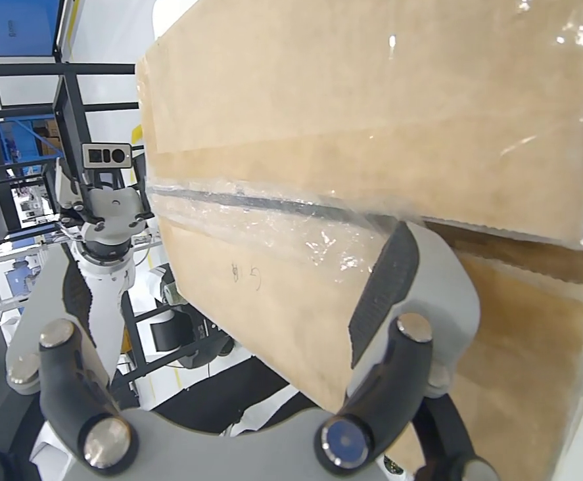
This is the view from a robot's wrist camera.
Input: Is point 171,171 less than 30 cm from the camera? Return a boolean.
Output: true
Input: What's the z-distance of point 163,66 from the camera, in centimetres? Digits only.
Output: 21.6
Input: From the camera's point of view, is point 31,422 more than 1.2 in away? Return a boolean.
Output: true
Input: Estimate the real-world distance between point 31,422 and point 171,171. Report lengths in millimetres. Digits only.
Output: 208
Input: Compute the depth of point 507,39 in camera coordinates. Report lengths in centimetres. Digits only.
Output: 7.9
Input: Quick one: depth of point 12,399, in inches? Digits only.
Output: 2.6
